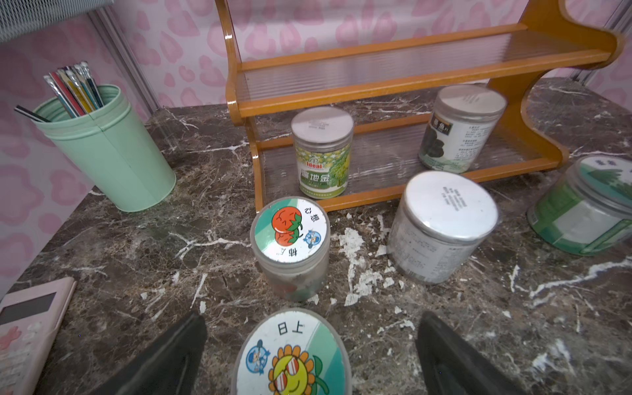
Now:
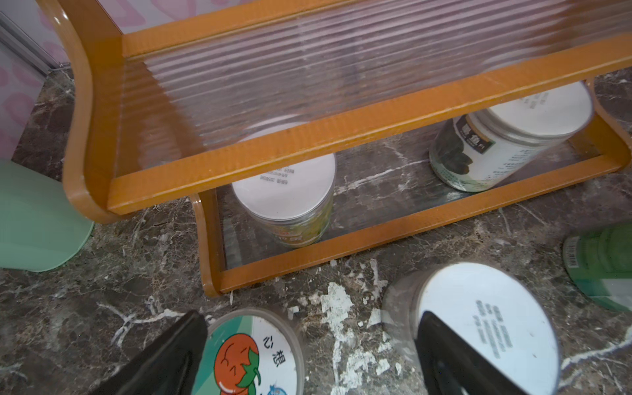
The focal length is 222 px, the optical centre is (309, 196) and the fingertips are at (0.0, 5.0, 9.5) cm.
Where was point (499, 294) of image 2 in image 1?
[458, 184]
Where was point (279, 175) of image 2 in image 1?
[320, 126]
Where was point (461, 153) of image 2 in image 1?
[436, 139]
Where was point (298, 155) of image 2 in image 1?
[335, 96]
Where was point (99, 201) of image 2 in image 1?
[238, 106]
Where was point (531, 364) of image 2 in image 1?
[479, 214]
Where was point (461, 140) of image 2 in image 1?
[434, 130]
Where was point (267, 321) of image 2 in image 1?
[308, 201]
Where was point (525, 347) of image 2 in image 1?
[475, 206]
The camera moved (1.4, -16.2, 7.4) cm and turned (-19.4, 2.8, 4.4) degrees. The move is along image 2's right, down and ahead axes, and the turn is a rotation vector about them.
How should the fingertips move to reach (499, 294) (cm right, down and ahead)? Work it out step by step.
In image 1: (458, 184)
Lens distortion: small
Without the rotation = (458, 184) rotated by (19.4, -2.8, -4.4) degrees = (451, 94)
Parallax in y = 94 - 294 = -200 px
Pixels from centre = 94 - 196 = -102 px
Depth = (focal length * move down - pixels from centre * move ahead) / parallax = (222 * (-16.2) - (-102) * 7.4) / (-200) = (-3596.4 - (-754.8)) / (-200) = -2841.6 / (-200) = 14.2 cm
Right of the camera ≈ 12.3 cm
Down from the camera ≈ 5.9 cm
Offset = (right, down, depth) - fingertips = (12.3, 5.9, 14.2) - (0.0, 5.0, 9.5) = (12.3, 0.9, 4.7) cm
Between the fingers? no
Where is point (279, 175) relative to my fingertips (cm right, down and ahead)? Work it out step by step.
In image 1: (320, 126)
Lens distortion: small
Without the rotation = (320, 126) rotated by (19.4, -2.8, -4.4) degrees = (300, 29)
Parallax in y = 29 - 175 = -146 px
Pixels from centre = 29 - 196 = -167 px
Depth = (focal length * move down - pixels from centre * move ahead) / parallax = (222 * (-16.2) - (-167) * 7.4) / (-146) = (-3596.4 - (-1235.8)) / (-146) = -2360.6 / (-146) = 16.2 cm
Right of the camera ≈ -2.1 cm
Down from the camera ≈ -1.4 cm
Offset = (right, down, depth) - fingertips = (-2.1, -1.4, 16.2) - (0.0, 5.0, 9.5) = (-2.1, -6.4, 6.7) cm
Between the fingers? no
